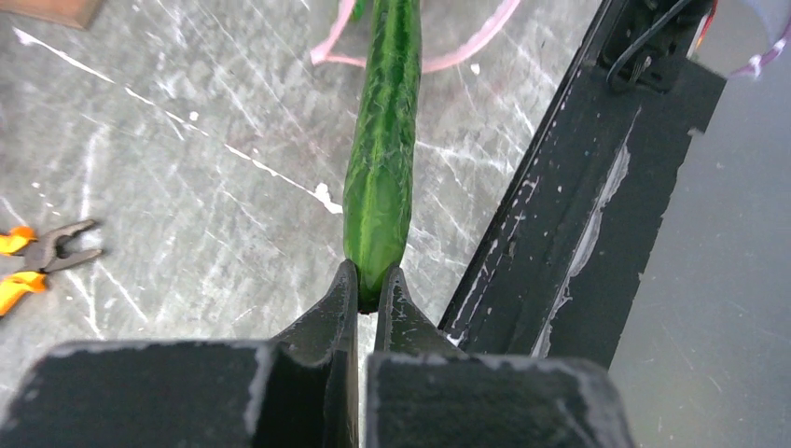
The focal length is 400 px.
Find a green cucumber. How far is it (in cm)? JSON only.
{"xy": [377, 189], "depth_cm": 15.3}
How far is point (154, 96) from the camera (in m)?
0.33
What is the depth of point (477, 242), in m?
0.32
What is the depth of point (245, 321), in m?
0.29
